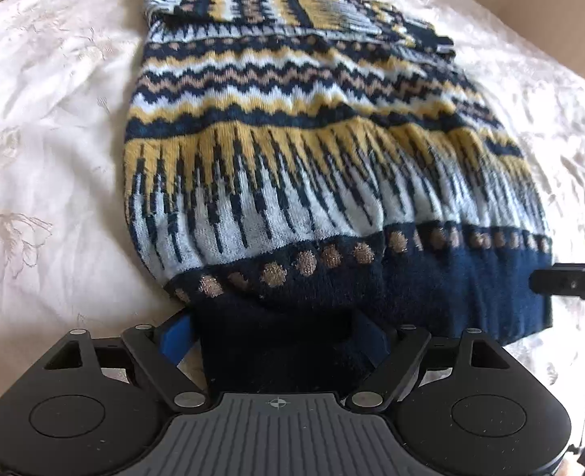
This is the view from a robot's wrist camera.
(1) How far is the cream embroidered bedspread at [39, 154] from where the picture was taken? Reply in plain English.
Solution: Roughly 0.14 m.
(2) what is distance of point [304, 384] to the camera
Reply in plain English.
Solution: Its depth is about 0.13 m.
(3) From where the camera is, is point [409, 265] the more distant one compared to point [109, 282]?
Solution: yes
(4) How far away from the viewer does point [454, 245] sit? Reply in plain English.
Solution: Depth: 0.17 m.
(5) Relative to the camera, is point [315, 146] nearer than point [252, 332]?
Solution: no
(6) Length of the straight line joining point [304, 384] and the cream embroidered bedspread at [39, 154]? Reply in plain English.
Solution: 0.21 m or so.
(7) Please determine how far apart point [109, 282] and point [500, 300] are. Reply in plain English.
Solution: roughly 0.24 m
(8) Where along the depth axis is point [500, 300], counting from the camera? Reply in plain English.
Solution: About 0.17 m from the camera.
